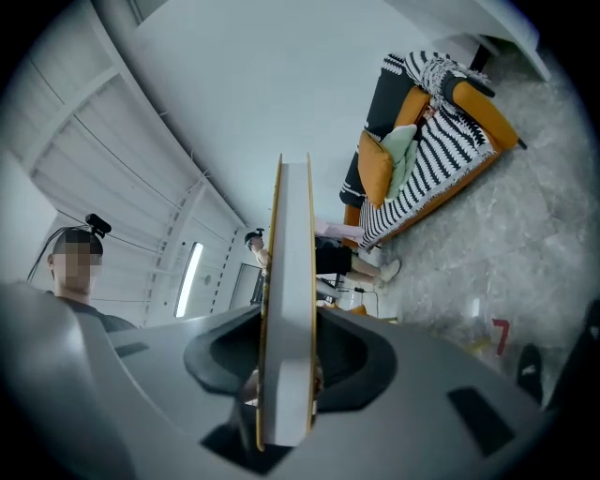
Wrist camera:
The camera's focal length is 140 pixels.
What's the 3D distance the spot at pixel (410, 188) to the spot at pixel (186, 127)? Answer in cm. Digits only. 216.4
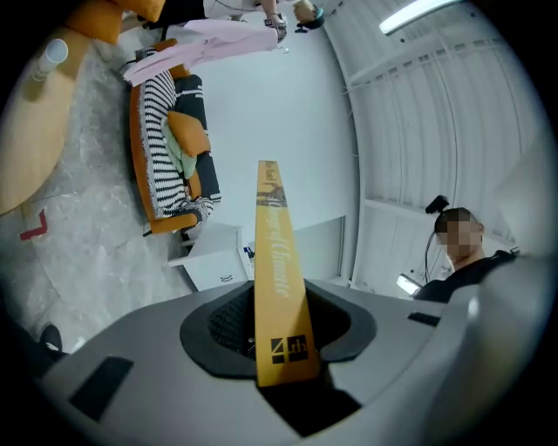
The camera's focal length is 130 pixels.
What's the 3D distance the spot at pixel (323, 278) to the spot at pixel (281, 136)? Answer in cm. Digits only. 243.8
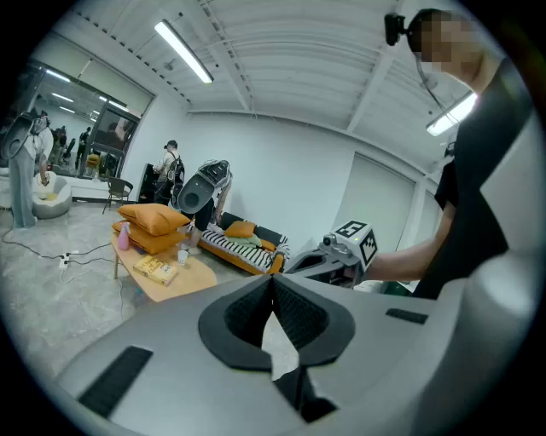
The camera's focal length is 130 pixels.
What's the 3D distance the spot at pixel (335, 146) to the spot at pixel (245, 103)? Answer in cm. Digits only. 177.2
